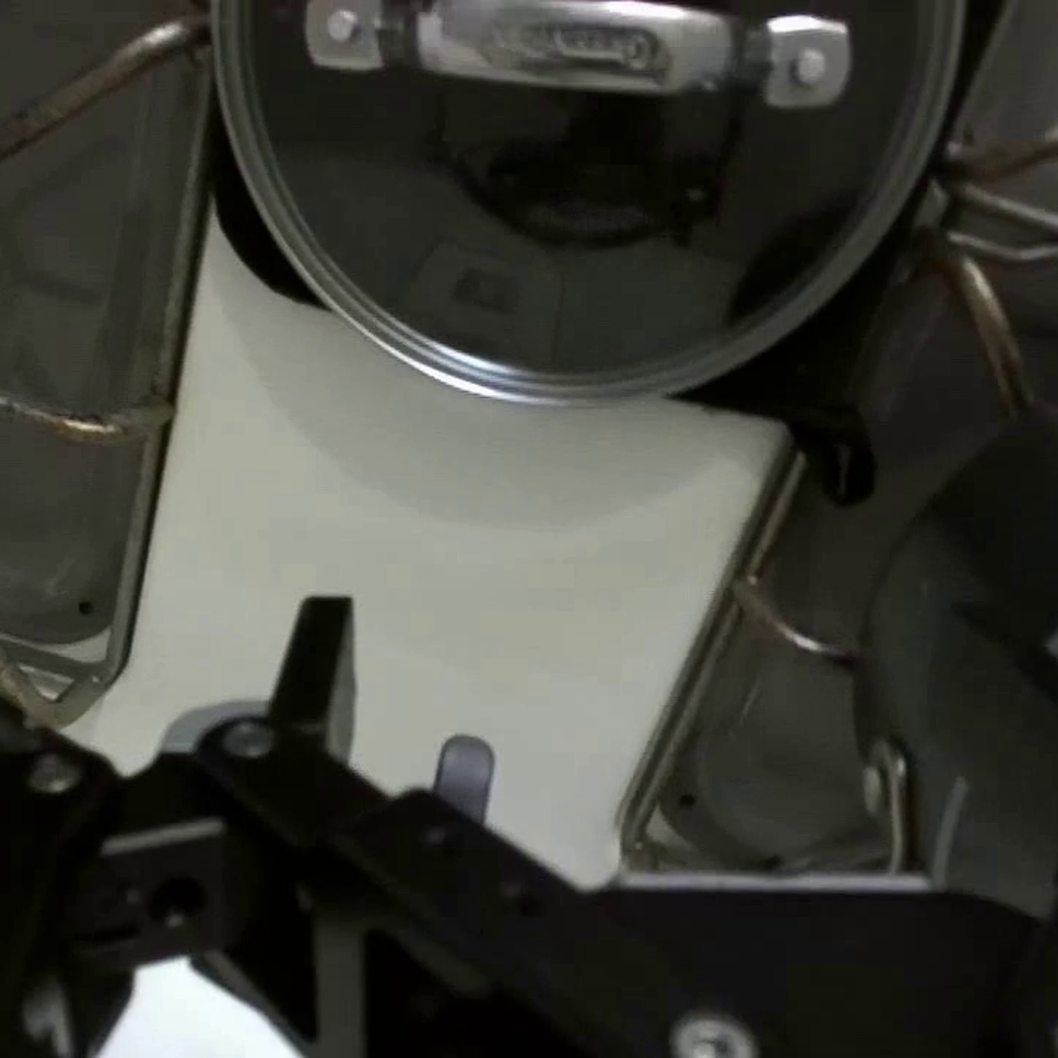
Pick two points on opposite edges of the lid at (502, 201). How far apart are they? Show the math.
True size: about 15.9 cm
Edges: (257, 201), (908, 201)
Size in the image = 908 - 257 = 651 px
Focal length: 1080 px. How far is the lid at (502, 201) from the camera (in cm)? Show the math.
Depth = focal length * true size / size in the image = 1080 * 15.9 / 651 = 26.4 cm
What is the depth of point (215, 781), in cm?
11.1
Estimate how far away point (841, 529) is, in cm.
30.9
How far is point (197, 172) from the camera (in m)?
0.29
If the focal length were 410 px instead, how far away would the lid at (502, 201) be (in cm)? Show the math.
Depth = focal length * true size / size in the image = 410 * 15.9 / 651 = 10.0 cm
